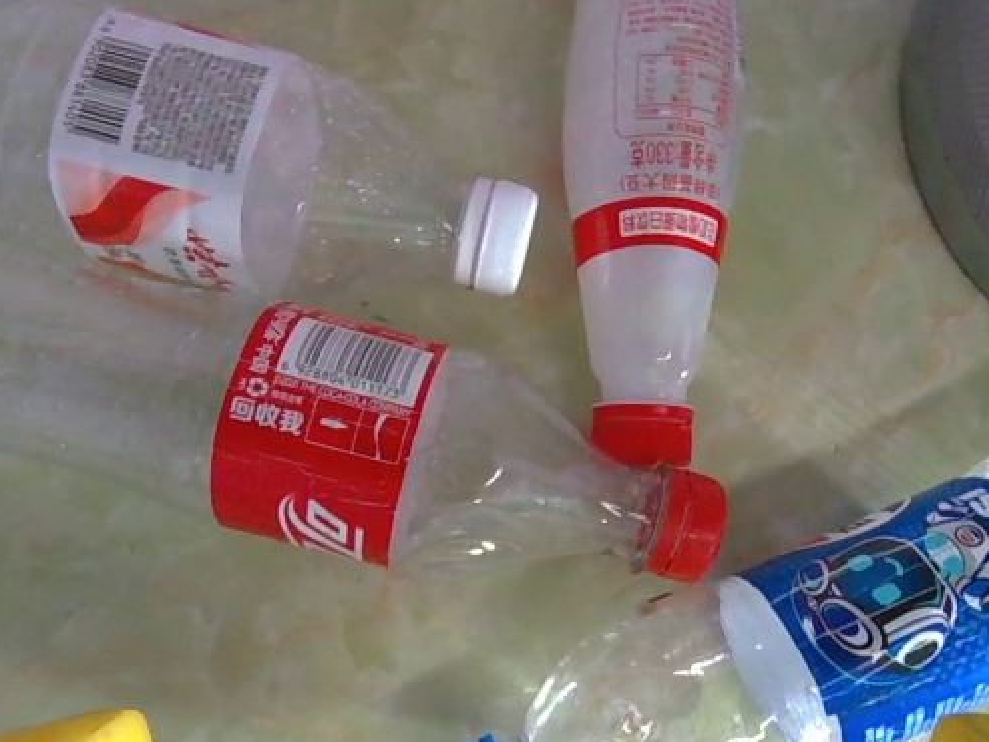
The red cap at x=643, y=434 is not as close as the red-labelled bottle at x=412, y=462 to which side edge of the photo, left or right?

left

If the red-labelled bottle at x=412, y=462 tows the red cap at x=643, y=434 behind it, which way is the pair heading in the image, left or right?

left

